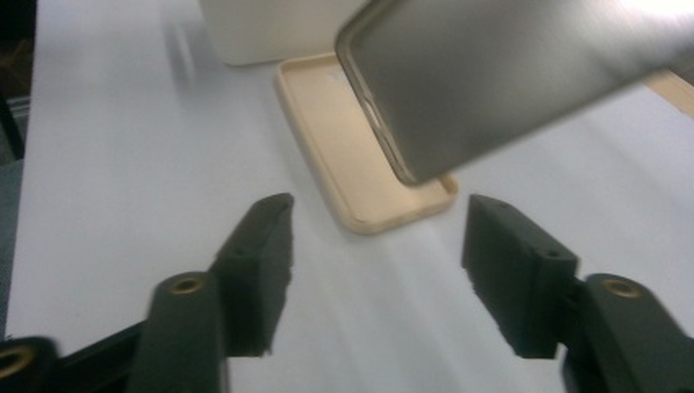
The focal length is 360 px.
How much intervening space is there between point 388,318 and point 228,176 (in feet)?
0.437

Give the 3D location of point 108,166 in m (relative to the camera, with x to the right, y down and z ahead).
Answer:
(-0.153, -0.020, 0.228)

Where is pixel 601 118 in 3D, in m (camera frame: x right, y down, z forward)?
(0.214, -0.065, 0.296)

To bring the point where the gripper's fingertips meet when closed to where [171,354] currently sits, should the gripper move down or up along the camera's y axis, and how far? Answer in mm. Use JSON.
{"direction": "down", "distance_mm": 16}

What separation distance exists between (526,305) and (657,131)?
31.8 centimetres

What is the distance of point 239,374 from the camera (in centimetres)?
16.6

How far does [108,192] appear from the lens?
0.217 metres

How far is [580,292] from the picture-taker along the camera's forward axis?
0.226 ft

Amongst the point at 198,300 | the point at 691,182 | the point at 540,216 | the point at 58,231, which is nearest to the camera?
the point at 198,300

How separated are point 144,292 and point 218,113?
0.448ft

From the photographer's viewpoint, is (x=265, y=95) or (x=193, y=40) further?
(x=193, y=40)

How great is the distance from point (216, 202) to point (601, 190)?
262mm

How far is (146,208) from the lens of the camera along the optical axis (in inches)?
8.38

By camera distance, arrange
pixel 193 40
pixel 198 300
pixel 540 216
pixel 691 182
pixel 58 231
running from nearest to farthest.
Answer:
pixel 198 300
pixel 58 231
pixel 540 216
pixel 691 182
pixel 193 40

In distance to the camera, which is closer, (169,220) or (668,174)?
(169,220)

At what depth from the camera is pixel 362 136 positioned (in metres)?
0.259

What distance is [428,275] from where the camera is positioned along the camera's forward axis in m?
0.202

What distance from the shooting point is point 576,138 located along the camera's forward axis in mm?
279

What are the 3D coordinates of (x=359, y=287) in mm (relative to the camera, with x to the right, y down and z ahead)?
(7, 50, 195)

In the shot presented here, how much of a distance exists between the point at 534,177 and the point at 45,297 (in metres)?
0.302

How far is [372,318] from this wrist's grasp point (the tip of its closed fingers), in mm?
93

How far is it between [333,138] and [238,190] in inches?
3.02

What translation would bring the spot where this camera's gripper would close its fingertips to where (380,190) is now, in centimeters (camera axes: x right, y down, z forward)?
(1.3, -1.0, 12.1)

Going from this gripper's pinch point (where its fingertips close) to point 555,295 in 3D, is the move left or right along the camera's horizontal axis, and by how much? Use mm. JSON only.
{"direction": "right", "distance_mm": 34}

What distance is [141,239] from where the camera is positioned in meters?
0.201

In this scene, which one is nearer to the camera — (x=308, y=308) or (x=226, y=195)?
(x=308, y=308)

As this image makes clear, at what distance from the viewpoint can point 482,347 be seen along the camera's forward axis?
18.2cm
